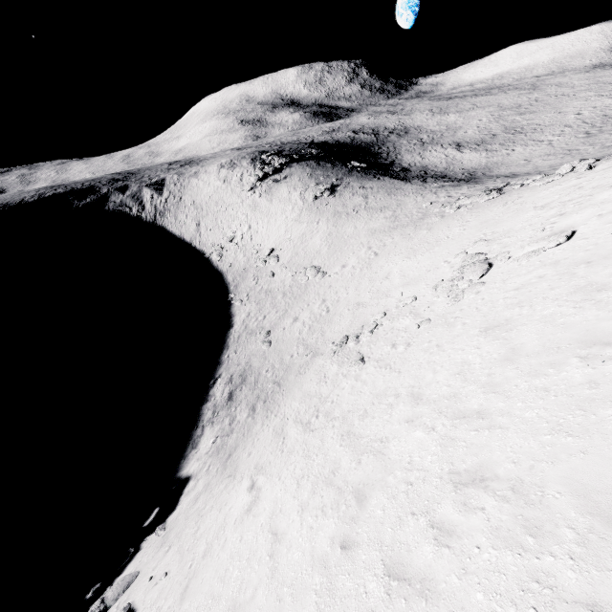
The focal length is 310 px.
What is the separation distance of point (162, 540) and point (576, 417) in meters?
15.2

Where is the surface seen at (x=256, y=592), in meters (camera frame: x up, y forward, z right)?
(-7.40, 7.91, -1.27)

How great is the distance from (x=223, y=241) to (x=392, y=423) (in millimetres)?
45030

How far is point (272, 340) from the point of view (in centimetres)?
2855

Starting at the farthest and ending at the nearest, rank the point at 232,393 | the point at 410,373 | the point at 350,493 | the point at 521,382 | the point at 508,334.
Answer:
the point at 232,393
the point at 410,373
the point at 508,334
the point at 350,493
the point at 521,382

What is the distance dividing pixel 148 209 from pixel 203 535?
56693 millimetres

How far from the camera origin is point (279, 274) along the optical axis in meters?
39.9

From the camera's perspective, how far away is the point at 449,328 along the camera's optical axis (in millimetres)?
13164

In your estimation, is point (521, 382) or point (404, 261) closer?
point (521, 382)

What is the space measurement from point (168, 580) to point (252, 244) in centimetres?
4152

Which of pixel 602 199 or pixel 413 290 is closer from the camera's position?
pixel 602 199

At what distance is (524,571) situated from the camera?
14.1 ft

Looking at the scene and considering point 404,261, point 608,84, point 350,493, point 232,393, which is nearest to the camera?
point 350,493

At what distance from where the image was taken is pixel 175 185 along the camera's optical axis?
2283 inches

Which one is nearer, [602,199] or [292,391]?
[602,199]

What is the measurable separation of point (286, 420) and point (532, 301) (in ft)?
41.3

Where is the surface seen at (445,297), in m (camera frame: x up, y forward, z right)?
(0.43, 16.25, 7.39)

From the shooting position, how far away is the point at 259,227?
48.6m

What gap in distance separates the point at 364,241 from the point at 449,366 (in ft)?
84.9

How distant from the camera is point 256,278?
41.6 m

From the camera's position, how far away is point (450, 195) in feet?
110

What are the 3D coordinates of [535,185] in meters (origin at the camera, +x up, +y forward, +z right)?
(8.84, 22.36, 16.73)

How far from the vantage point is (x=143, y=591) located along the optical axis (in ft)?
34.9
